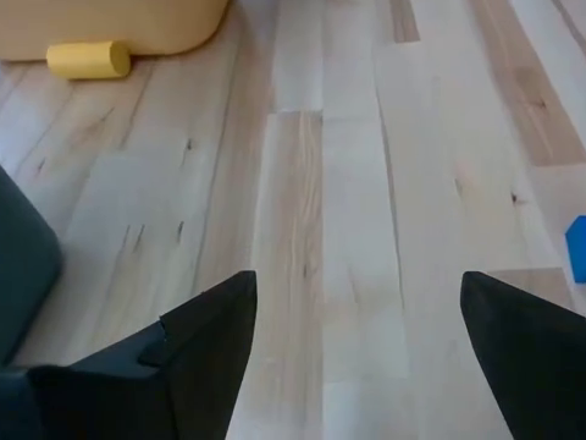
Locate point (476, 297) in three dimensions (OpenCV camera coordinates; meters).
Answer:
(0.045, 0.019, 0.092)

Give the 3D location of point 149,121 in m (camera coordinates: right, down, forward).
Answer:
(-0.116, -0.080, 0.333)

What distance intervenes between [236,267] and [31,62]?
13.19 inches

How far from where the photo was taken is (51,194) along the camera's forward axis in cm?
30.1

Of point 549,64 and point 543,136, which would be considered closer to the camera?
point 543,136

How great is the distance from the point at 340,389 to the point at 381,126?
0.611 ft

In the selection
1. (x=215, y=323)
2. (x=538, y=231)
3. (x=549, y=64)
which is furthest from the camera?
(x=549, y=64)

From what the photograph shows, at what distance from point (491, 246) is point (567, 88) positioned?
0.526 feet

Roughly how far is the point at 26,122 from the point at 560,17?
1.564 feet

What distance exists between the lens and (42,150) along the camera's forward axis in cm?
33.1

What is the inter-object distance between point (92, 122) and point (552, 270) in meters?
0.36

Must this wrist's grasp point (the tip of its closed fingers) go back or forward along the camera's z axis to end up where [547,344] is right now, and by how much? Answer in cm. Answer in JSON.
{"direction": "back", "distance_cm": 4.2}

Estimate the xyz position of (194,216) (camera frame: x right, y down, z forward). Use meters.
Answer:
(-0.065, -0.002, 0.269)

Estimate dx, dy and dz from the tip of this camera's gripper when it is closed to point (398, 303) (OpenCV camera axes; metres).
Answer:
(0.039, 0.026, 0.104)

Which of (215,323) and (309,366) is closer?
(215,323)

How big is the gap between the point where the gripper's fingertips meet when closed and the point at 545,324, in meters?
0.05

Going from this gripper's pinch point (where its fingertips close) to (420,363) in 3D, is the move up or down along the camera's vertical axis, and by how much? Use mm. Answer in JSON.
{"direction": "down", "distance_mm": 52}

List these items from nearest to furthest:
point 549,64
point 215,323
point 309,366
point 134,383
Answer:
point 134,383 → point 215,323 → point 309,366 → point 549,64

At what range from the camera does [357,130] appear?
291 millimetres

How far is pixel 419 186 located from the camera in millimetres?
254

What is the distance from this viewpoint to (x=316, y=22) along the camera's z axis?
38.1 centimetres

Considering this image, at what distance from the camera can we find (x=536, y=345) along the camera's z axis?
7.0 cm

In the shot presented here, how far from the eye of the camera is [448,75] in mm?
311

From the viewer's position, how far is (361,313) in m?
0.21

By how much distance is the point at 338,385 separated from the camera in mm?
194

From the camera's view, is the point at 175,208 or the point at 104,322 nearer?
the point at 104,322

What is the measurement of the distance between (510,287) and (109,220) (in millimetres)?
259
